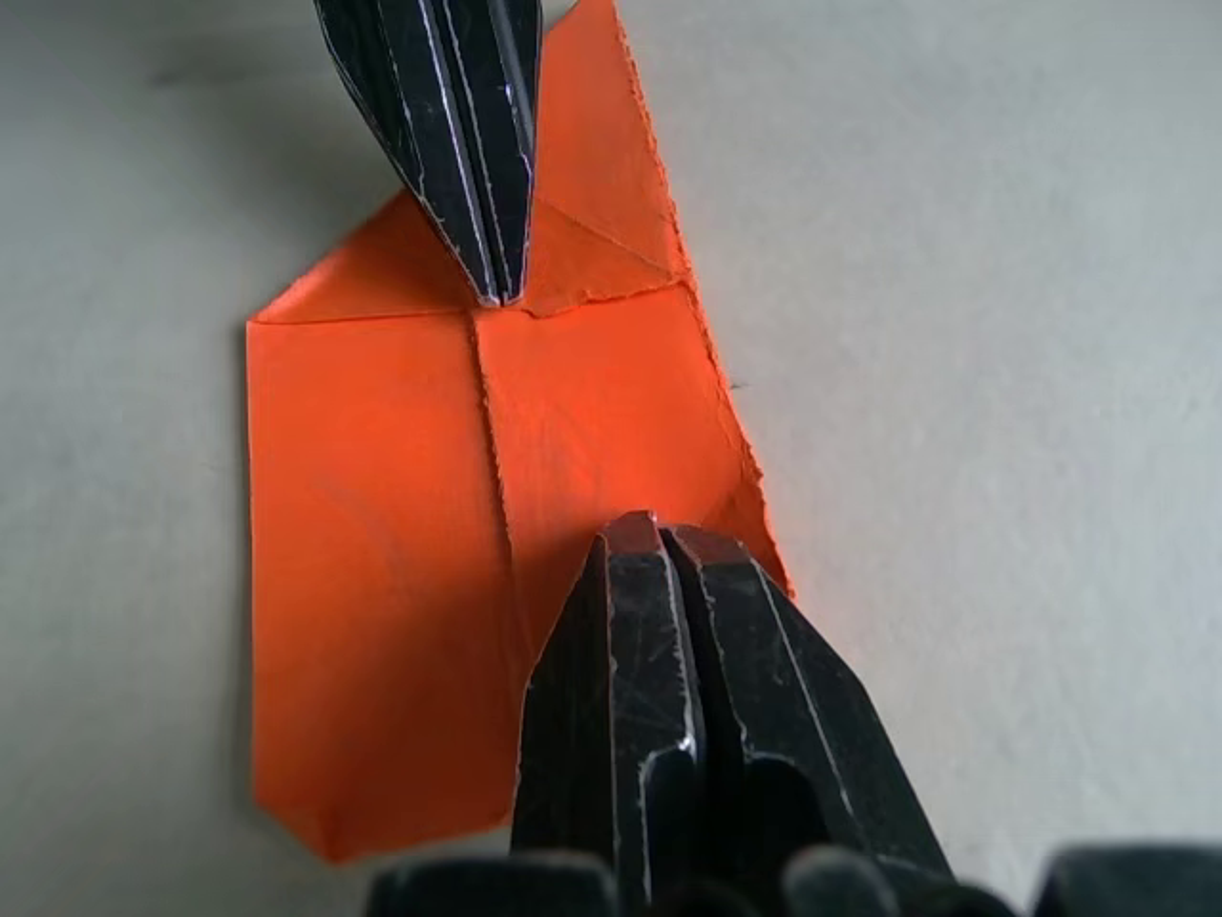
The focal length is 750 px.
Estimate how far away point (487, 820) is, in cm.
9.0
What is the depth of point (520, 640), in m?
0.10
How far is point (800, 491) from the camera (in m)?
0.11
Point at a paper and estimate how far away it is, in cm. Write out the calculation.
Pixel: (447, 447)
Edge pixels: (253, 501), (714, 358)
Apparent span = √((714 - 253)² + (501 - 358)²) = 483 px
Real span ≈ 7.3 cm
Distance = focal length × real span / apparent span = 750 × 7.3 / 483 = 11.3 cm
